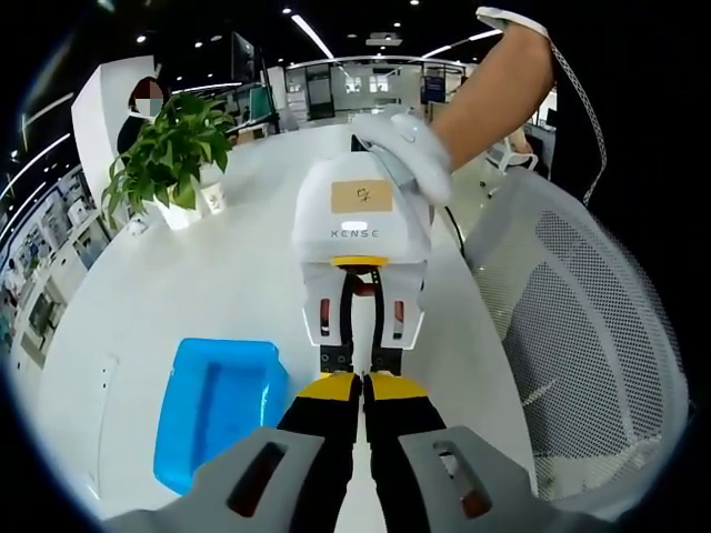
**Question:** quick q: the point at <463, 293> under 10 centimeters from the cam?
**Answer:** Nope

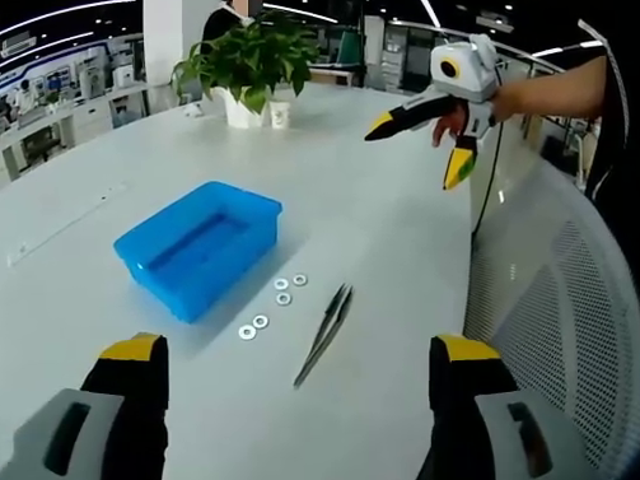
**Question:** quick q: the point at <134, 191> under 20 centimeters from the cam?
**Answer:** Nope

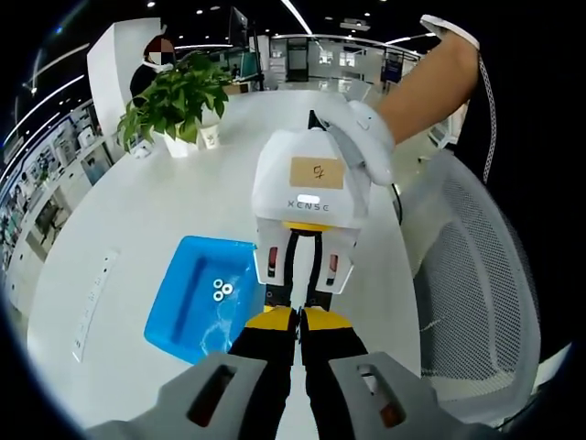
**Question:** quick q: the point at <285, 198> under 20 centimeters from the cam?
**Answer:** Yep

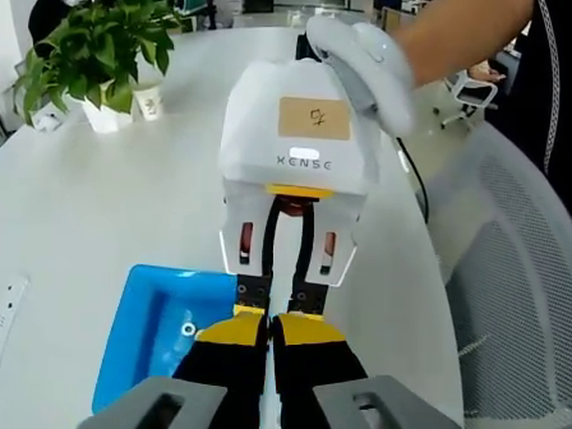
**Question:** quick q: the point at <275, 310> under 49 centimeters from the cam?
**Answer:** Yep

